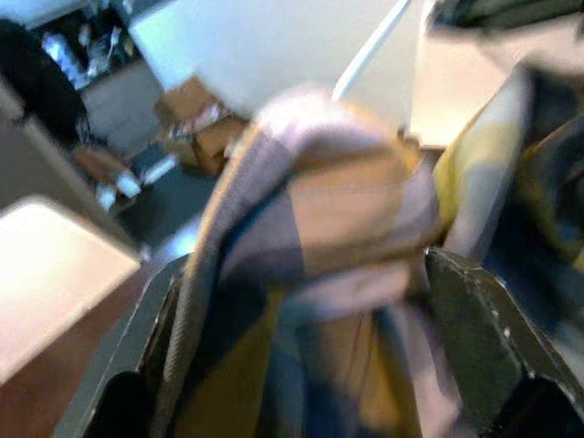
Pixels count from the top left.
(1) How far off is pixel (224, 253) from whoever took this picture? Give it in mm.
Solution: I'd estimate 80 millimetres.
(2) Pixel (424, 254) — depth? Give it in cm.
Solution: The camera is 10.9 centimetres from pixel (424, 254).
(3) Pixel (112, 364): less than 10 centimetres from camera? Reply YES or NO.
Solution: YES
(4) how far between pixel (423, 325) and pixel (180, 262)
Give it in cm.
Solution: They're about 7.6 centimetres apart.
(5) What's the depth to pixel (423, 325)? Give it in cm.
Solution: 11.3 centimetres or so.
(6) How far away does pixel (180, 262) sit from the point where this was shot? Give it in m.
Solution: 0.079 metres from the camera.
